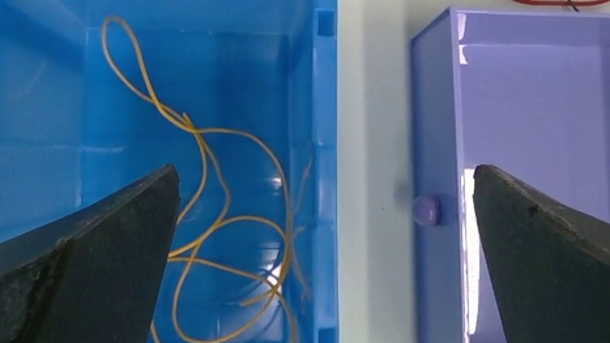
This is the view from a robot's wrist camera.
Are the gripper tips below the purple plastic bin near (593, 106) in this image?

yes

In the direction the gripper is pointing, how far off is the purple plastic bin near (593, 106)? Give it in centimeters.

15.2

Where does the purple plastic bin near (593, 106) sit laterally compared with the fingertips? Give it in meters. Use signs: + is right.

+0.189

